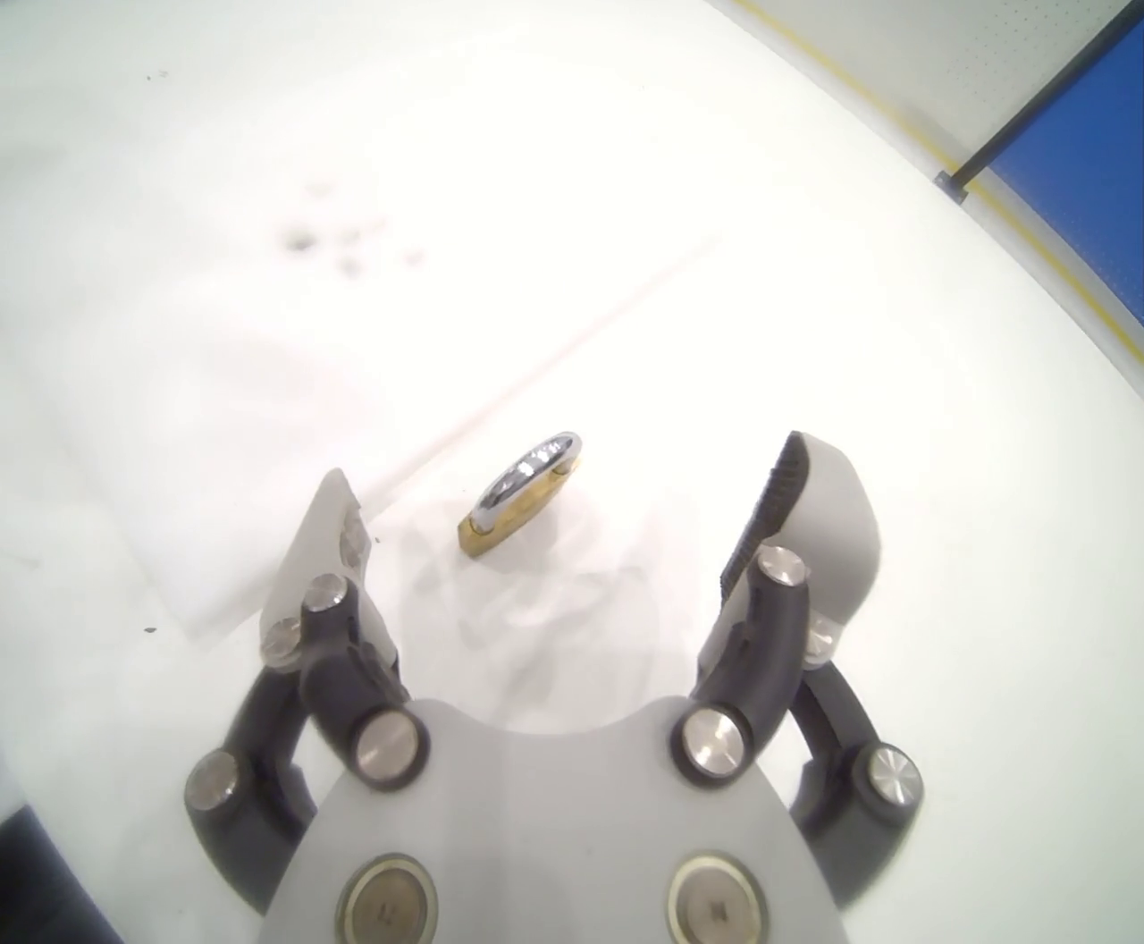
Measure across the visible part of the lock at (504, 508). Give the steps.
Real size: about 5.7 cm
Endpoints: (463, 550), (578, 435)
Size in the image = sqrt((578 - 463)^2 + (550 - 435)^2) = 163 px
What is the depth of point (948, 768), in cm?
16.3
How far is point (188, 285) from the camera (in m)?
0.17
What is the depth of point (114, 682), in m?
0.12
